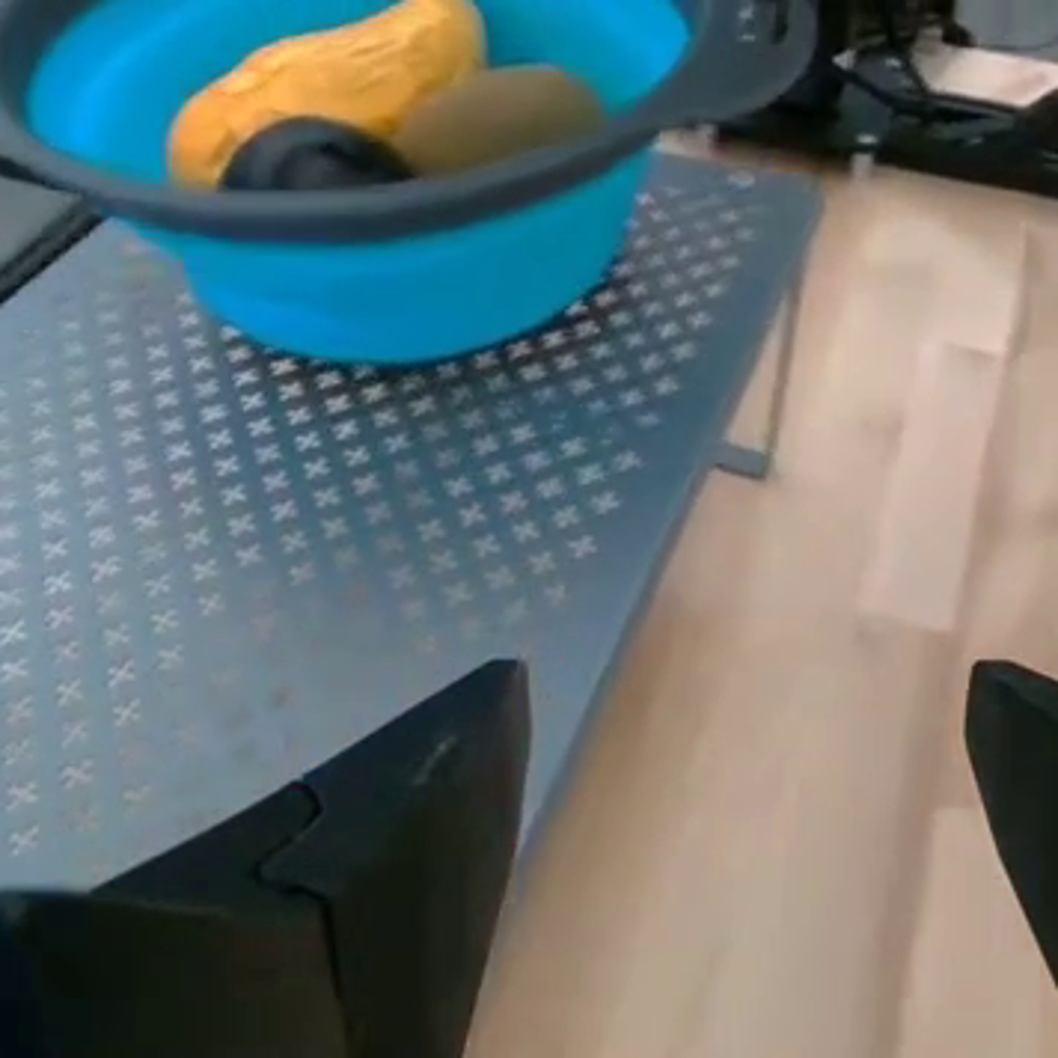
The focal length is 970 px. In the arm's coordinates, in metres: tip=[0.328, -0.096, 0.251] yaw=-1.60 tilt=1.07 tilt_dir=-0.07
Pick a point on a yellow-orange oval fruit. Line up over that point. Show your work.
Yellow-orange oval fruit: pixel (316, 72)
Where the gripper would land: below the picture
Error right in the picture ≈ -0.114 m
Error up in the picture ≈ 0.234 m
Picture right, in the arm's axes = (cos(yaw), sin(yaw)) = (cos(-1.60), sin(-1.60)) = (-0.029, -1.000)
Picture up, in the arm's axes = (-sin(yaw), cos(yaw)) = (1.000, -0.029)
Move = error right * picture right + error up * picture up = -0.114 * (-0.029, -1.000) + 0.234 * (1.000, -0.029) = (0.237, 0.107) m
Goal = tip + move = (0.328, -0.096) + (0.237, 0.107) = (0.565, 0.011) m
Distance to move = sqrt(0.237^2 + 0.107^2) = 0.260 m
Lined up to begin with (within 0.02 m)? 0.260 >= 0.02, so no
